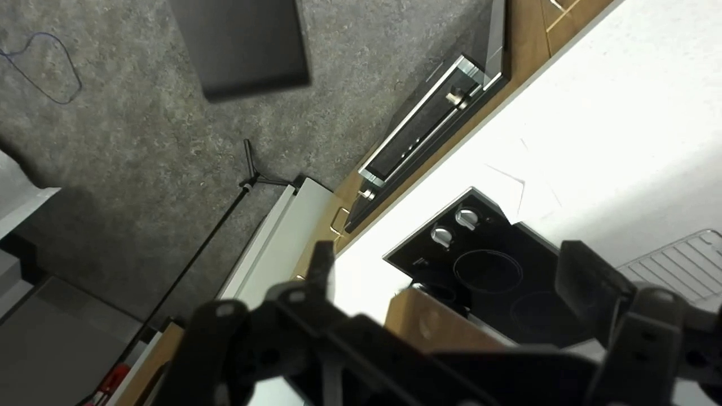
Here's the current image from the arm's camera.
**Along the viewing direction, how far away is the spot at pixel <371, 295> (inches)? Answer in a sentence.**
In camera coordinates, the spot at pixel <371, 295> has a depth of 43.4 inches.

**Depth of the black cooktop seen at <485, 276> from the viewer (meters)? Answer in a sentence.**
The range from the camera to the black cooktop seen at <485, 276> is 0.908 meters.

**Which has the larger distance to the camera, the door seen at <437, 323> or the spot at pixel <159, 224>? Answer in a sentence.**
Measured from the camera, the farther of the door seen at <437, 323> and the spot at pixel <159, 224> is the spot at pixel <159, 224>.

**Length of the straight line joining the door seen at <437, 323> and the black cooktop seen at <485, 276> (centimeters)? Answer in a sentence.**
A straight line from the door seen at <437, 323> to the black cooktop seen at <485, 276> would be 77.0 centimeters long.

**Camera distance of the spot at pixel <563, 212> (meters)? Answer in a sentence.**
Relative to the camera, the spot at pixel <563, 212> sits at a depth of 0.752 meters.

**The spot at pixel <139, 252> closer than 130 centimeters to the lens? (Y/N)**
N

